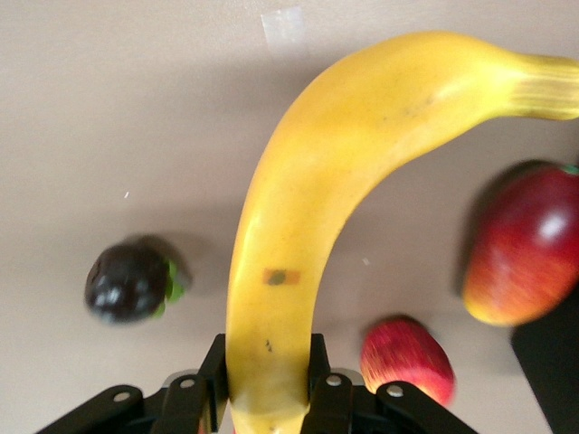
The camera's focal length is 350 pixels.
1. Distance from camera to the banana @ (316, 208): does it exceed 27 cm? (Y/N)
N
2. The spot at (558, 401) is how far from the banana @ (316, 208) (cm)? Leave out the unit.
25.9
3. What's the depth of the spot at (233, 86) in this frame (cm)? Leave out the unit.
22.6
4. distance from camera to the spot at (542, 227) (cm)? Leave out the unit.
20.0
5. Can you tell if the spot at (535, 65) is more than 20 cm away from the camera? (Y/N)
N
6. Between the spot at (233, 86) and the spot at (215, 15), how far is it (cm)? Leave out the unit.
4.1
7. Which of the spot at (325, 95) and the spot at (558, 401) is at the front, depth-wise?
spot at (325, 95)
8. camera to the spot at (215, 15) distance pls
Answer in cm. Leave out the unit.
20.7
